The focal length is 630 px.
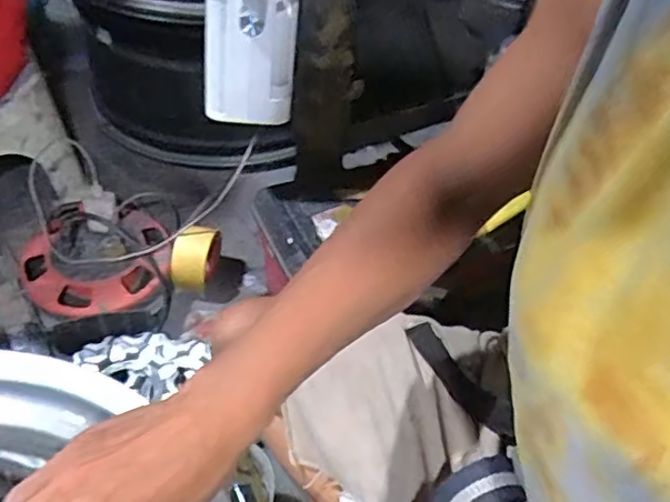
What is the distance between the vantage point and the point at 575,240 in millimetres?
299

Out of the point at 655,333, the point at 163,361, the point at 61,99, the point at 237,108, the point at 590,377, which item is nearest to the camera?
the point at 655,333

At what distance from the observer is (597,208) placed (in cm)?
28.5

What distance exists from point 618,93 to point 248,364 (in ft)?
0.830

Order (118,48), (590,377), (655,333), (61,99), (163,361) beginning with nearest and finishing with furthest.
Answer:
1. (655,333)
2. (590,377)
3. (163,361)
4. (118,48)
5. (61,99)

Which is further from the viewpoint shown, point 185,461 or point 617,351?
point 185,461

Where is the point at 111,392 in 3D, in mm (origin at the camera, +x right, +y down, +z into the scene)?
(-180, 114, 506)

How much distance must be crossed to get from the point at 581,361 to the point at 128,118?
104.8 centimetres

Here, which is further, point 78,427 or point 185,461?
point 78,427

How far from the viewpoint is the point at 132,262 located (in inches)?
33.93

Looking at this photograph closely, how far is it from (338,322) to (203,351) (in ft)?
1.546

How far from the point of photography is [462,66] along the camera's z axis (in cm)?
138.6

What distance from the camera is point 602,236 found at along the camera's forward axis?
279 millimetres

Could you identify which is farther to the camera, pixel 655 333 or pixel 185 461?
pixel 185 461

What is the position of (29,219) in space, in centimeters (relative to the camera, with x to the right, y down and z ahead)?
(-47.6, -4.9, 98.0)

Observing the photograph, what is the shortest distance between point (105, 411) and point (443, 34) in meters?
1.095

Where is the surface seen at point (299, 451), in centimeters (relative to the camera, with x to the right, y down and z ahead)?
(-3.3, 18.6, 58.3)

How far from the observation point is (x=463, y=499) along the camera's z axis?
1.423 feet

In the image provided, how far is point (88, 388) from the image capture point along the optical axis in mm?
505

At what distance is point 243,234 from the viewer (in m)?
1.018

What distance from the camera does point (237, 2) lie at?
648 millimetres

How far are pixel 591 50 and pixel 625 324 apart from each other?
12.4 cm

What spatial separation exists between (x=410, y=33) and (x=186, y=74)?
1.670 ft
